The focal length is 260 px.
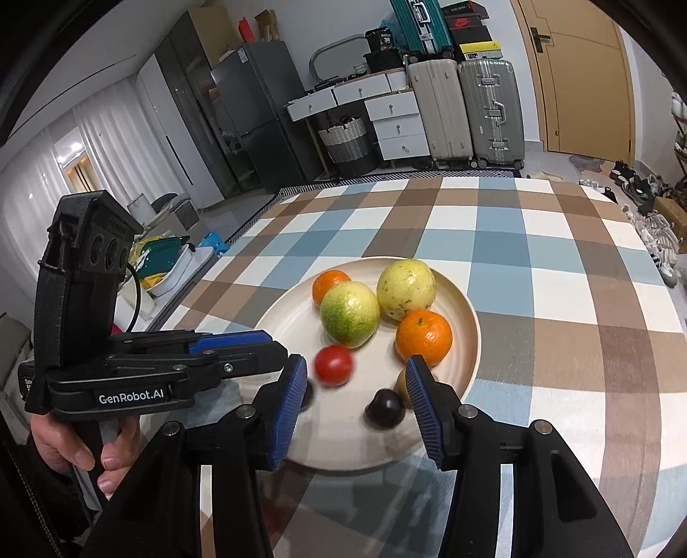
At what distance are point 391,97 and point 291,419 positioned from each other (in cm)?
205.5

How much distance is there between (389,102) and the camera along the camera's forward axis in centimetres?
152.0

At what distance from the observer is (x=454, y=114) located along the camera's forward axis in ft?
4.617

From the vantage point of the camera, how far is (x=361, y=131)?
1828 mm

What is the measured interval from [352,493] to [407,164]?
86.83 inches

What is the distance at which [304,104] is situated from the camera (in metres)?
1.630

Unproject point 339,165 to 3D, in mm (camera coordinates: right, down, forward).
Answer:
(-137, -1115, 2029)

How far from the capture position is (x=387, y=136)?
175.3 cm

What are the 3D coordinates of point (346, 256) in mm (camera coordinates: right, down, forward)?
(-13, -54, 345)

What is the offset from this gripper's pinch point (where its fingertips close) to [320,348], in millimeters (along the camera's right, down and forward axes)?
(-35, 11, 114)

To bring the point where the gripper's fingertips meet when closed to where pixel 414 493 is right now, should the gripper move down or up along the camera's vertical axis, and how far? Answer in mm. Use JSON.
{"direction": "down", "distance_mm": 91}

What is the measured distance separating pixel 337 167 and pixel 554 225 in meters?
2.125

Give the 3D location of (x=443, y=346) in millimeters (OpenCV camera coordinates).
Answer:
(63, 35, 179)

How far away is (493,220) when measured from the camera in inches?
12.18

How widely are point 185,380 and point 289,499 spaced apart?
0.121 meters

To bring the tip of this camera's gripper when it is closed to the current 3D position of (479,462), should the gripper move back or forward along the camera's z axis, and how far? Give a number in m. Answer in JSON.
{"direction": "back", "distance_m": 0.074}

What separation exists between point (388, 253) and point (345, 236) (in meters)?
0.092

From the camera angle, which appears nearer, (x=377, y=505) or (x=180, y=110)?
(x=377, y=505)

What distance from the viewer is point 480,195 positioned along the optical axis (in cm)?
36.4

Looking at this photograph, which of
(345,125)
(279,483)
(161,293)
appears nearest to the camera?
(279,483)

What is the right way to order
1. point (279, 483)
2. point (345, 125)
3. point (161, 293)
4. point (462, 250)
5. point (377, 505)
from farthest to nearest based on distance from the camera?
1. point (345, 125)
2. point (161, 293)
3. point (462, 250)
4. point (279, 483)
5. point (377, 505)

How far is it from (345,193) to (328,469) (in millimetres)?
494

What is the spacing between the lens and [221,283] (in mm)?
410

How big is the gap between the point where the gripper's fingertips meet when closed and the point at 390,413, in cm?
5.4

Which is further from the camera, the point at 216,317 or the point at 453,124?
the point at 453,124

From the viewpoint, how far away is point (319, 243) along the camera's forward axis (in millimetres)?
392

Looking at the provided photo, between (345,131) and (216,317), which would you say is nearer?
(216,317)
